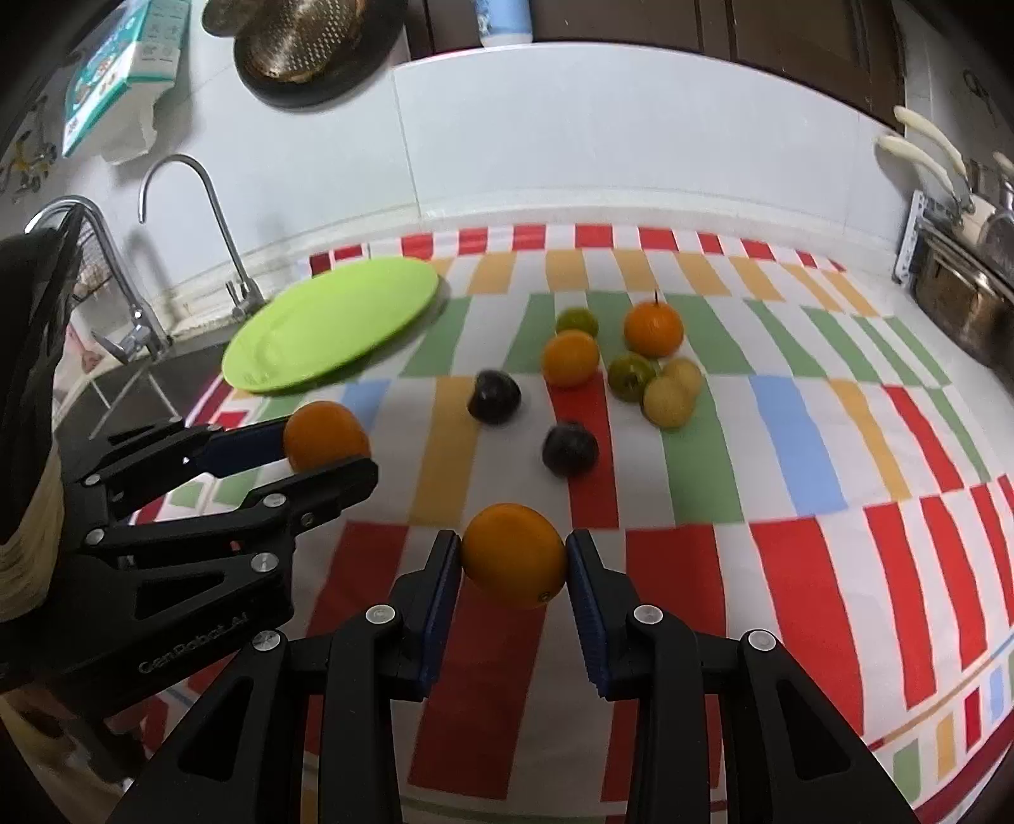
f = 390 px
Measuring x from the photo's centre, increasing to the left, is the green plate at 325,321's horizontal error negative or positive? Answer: positive
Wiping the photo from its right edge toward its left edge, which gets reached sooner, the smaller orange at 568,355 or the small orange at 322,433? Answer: the smaller orange
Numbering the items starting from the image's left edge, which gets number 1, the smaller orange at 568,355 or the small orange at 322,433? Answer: the small orange
